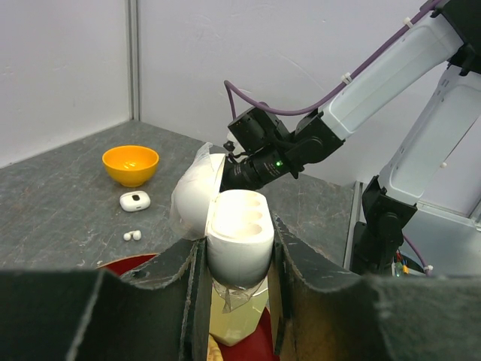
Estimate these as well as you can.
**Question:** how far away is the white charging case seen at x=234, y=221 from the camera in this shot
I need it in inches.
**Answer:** 4.3 in

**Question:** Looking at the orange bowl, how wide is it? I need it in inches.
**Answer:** 3.9 in

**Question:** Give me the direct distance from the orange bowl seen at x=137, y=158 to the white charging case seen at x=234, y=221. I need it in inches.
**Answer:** 23.5 in

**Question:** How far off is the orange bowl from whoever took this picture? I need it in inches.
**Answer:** 25.7 in

